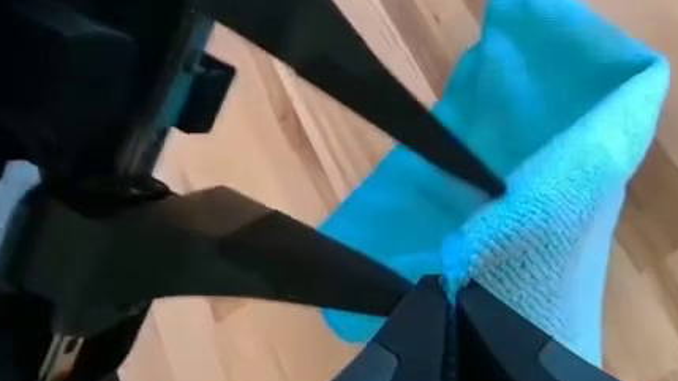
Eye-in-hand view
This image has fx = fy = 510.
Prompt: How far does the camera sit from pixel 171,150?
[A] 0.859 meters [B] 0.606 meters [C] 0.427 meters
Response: [C]

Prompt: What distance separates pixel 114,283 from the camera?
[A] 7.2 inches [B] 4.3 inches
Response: [B]

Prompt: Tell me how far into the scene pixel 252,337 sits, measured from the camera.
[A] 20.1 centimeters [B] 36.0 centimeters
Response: [B]

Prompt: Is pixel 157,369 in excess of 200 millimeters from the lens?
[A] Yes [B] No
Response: [A]

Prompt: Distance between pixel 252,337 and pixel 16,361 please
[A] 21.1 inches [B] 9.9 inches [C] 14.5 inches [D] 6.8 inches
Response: [B]

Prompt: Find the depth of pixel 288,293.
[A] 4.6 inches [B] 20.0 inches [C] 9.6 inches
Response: [A]

